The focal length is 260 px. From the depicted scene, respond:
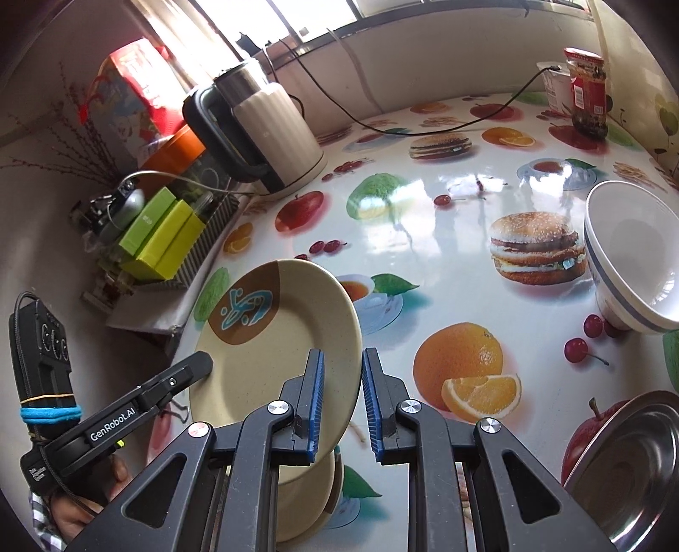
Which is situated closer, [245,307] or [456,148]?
[245,307]

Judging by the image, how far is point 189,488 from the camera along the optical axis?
0.132 feet

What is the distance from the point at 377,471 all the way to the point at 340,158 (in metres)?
0.437

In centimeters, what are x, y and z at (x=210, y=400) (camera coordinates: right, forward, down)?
(-8.5, 14.5, 7.4)

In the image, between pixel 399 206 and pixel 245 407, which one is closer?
pixel 245 407

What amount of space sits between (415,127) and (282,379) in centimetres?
43.7

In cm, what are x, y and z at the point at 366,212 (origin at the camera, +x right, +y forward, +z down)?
(3.2, 29.1, -8.7)

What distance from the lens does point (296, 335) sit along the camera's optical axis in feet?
0.469

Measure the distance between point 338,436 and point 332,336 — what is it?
0.163 ft

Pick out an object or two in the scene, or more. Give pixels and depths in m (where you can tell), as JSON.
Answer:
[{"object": "red jar", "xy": [588, 94]}, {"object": "cream kettle", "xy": [263, 128], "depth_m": 0.320}, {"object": "black cable", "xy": [424, 133]}, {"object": "beige plate", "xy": [293, 340], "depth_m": 0.143}, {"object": "steel bowl", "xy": [628, 471]}]

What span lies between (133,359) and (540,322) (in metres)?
1.198

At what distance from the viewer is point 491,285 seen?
178mm

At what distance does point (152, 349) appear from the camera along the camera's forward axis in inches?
33.96

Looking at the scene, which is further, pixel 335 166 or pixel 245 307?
pixel 335 166

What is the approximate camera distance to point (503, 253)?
0.610 feet

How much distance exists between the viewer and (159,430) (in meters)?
0.255

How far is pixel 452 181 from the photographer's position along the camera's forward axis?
258mm

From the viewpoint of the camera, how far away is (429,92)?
1.319 feet
